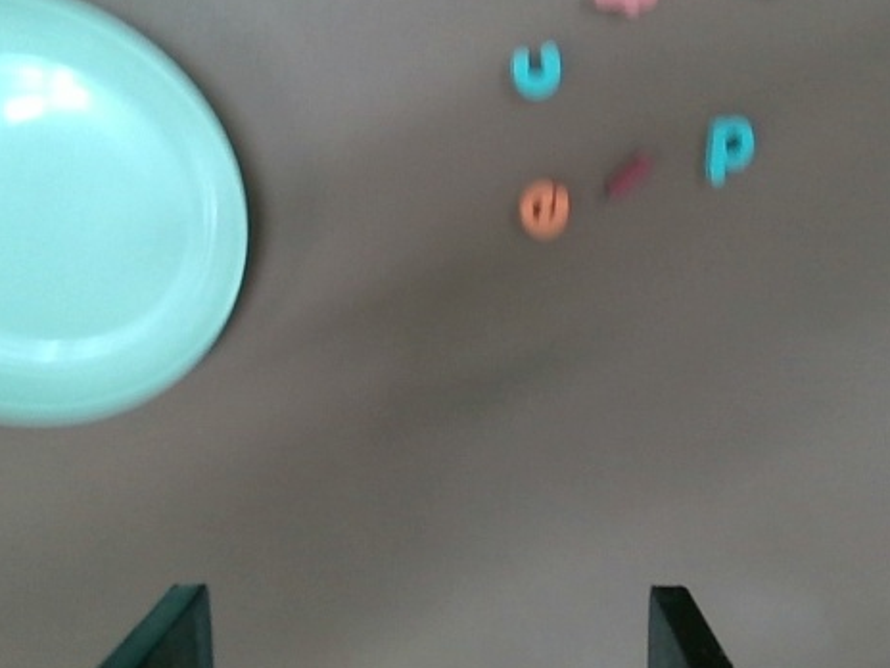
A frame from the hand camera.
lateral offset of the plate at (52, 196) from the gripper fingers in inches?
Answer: left 7.6 inches
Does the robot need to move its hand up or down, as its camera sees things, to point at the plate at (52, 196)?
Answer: up
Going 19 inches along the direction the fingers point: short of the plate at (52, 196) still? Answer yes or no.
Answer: no
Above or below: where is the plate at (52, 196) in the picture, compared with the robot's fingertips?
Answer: above
